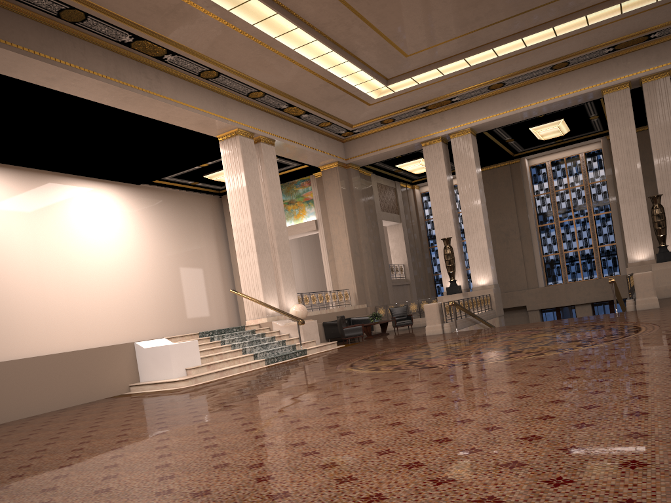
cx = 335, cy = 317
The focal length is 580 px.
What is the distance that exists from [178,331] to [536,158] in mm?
16848

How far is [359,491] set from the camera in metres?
3.00

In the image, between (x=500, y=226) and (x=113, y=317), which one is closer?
(x=113, y=317)

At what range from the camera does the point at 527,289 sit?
981 inches

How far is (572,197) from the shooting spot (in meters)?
24.7

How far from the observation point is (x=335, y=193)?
21.0 m

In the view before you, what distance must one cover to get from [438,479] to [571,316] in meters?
23.7

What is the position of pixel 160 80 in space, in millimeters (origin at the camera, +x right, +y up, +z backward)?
(-4036, 5477, -13343)

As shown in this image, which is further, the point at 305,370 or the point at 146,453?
the point at 305,370

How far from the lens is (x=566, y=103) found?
18134 mm

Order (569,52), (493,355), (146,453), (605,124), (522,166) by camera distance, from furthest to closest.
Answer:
(522,166), (605,124), (569,52), (493,355), (146,453)

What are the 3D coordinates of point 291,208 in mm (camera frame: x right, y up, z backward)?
(-1755, 4332, -22903)

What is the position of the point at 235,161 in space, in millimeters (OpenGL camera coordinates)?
(-2773, 4339, -16021)

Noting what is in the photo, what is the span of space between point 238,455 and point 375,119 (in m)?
17.4

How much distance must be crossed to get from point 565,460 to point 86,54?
12.2 m

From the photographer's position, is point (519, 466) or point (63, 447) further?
point (63, 447)

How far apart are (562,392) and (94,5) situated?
1087cm

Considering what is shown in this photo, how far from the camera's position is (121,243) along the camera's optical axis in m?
19.0

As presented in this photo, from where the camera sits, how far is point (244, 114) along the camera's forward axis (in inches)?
634

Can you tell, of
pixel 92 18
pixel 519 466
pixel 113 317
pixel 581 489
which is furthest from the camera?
pixel 113 317

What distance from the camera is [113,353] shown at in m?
11.1

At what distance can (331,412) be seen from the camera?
5.54 metres

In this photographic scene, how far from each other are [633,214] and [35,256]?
17411mm
